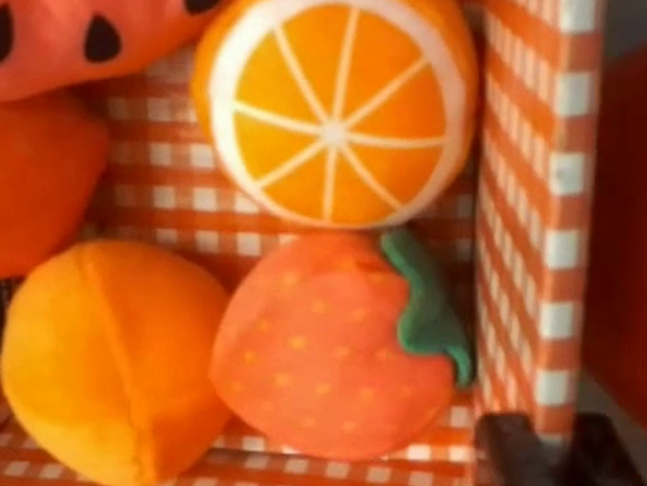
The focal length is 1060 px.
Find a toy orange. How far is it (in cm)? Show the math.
Pixel: (335, 83)
Edges: (217, 157), (469, 31)
Size in pixels = sqrt((469 - 217)^2 + (157 - 31)^2) = 282 px
Physical size ≈ 5.2 cm
Distance = focal length * physical size / size in pixels = 1060 * 5.2 / 282 = 19.5 cm
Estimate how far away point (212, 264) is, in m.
0.26
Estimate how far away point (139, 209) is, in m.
0.26
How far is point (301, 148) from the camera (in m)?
0.20
